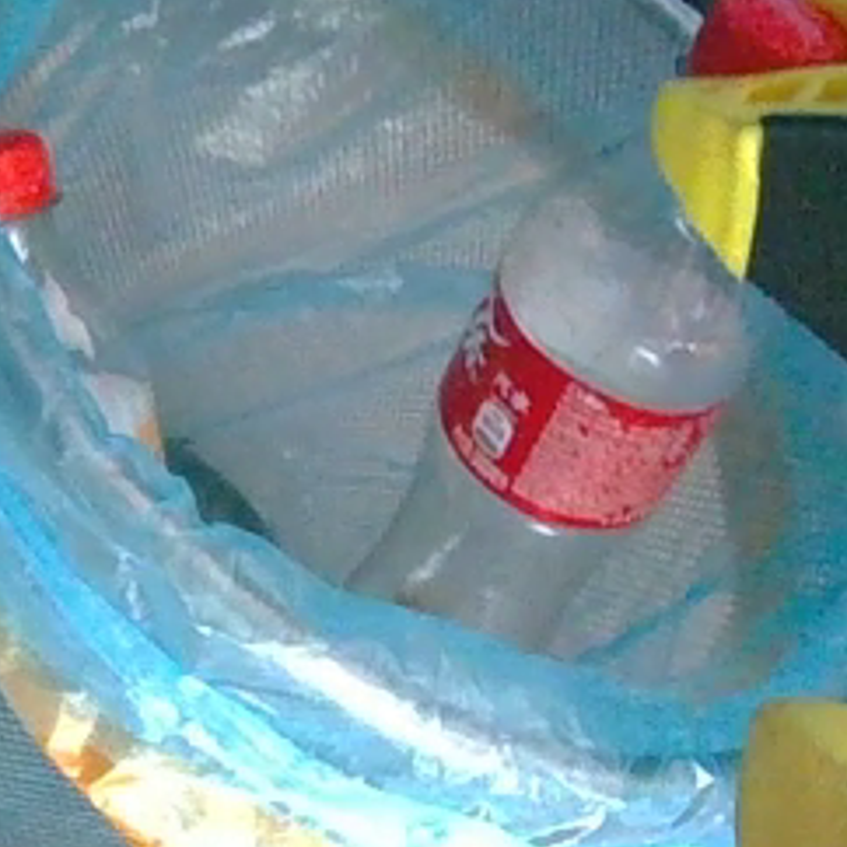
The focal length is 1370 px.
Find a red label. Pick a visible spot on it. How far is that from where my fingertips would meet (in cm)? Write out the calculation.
Where the fingertips would meet: at (312, 768), depth ≈ 9.3 cm
Red label: at (586, 460), depth ≈ 31.4 cm
Forward = object depth − fingertip depth = 31.4 − 9.3 = 22.1 cm
Right of the fingertips ≈ 6.6 cm
Down from the fingertips ≈ 1.0 cm
Total distance = √(forward² + right² + down²) = √(22.1² + 6.6² + 1.0²) = 23.1 cm
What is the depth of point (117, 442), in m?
0.207
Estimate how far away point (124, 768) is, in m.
0.229
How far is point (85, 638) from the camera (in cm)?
21.5
